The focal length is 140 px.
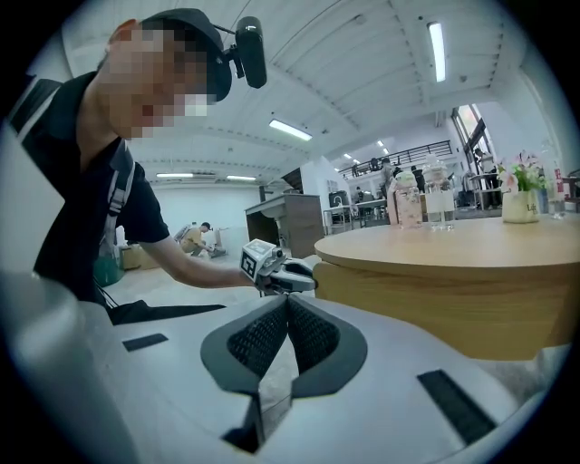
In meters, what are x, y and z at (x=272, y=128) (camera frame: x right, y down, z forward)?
(-0.441, -2.529, 2.977)

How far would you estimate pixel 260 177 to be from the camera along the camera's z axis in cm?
543.6

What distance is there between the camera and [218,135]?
106.35 inches

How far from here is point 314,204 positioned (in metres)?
1.292

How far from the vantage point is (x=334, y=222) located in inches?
166.83

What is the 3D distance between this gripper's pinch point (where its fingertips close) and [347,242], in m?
0.268

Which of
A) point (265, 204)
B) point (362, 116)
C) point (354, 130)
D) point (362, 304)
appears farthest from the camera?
point (354, 130)

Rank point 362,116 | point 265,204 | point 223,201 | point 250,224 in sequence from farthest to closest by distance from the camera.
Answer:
1. point 223,201
2. point 362,116
3. point 250,224
4. point 265,204

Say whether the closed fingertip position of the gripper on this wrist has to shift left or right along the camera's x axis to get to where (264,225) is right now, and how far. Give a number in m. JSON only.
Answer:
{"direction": "left", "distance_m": 0.339}

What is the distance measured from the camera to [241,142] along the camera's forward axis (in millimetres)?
3142

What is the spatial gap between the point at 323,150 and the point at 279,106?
2.160 metres

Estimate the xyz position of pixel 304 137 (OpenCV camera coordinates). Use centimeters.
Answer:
(37.2, -228.2, 303.3)

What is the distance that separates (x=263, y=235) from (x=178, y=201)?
4.903 metres

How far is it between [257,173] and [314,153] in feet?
7.813

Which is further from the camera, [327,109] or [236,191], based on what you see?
[236,191]

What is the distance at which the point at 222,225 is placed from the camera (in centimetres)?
533.1

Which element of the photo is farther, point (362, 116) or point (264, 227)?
point (362, 116)

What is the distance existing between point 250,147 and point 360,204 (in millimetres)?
3511

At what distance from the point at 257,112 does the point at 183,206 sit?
439.2 centimetres

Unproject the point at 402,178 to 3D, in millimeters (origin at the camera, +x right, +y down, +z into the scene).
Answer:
(368, -164, 359)

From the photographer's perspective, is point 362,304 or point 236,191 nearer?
point 362,304

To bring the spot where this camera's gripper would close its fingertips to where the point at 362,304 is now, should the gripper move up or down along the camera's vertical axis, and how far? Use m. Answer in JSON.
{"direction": "down", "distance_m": 0.068}

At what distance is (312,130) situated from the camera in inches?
125.07

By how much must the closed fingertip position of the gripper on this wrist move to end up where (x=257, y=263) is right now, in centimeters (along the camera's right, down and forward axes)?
(-6.4, 2.2, 18.6)

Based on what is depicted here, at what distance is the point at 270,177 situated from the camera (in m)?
5.625

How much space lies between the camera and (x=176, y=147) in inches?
108.72

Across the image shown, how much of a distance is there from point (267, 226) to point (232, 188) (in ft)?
15.231
